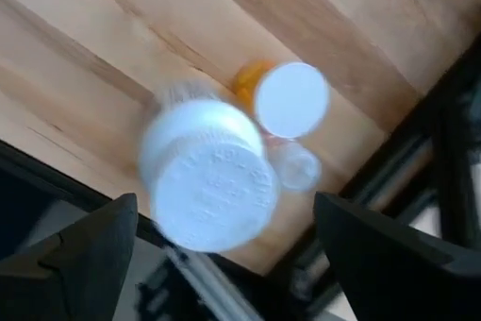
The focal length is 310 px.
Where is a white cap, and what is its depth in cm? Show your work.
Location: (292, 90)
Endpoints: (264, 127), (319, 72)
Size in the image = sqrt((319 - 264)**2 + (127 - 72)**2) = 78 px
True size ~ 4.5 cm
Depth = focal length * true size / size in the image = 310 * 4.5 / 78 = 17.9 cm
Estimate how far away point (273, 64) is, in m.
0.234
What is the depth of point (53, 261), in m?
0.060
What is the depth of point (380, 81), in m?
0.250
